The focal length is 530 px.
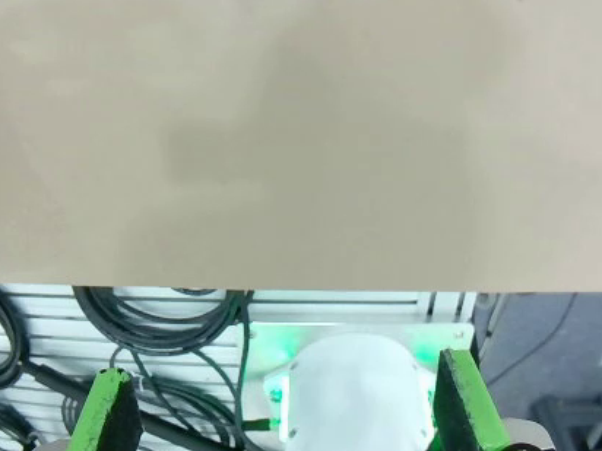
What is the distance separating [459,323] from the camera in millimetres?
524

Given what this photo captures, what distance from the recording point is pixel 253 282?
0.32 metres

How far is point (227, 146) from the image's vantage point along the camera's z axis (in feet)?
0.92

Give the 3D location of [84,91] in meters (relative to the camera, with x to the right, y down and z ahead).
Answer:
(-0.115, -0.073, 0.262)

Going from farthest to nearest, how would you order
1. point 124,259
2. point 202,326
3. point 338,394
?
point 202,326
point 338,394
point 124,259

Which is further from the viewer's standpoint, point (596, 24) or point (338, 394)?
point (338, 394)

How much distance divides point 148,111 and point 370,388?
33.4 centimetres

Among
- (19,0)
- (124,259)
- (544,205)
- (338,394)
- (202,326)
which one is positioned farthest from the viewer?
(202,326)

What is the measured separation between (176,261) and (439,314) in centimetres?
30.6

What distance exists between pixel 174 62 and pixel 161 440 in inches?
20.59

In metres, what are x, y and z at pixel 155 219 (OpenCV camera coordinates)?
(-0.084, -0.004, 0.301)

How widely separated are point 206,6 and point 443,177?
155 millimetres

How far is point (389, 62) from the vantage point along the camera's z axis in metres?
0.26

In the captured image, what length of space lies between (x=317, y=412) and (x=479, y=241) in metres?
0.24

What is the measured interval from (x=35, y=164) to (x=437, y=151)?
0.749 feet

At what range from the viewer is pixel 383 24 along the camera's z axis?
0.25 metres

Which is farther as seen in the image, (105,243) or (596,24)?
(105,243)

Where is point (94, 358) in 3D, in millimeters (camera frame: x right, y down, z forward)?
(-233, 149, 554)

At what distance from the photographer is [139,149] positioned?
0.28 meters

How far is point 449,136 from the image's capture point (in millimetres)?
275

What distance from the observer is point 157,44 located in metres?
0.25

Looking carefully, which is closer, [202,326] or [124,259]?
[124,259]

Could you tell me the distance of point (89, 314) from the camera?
50.9 cm
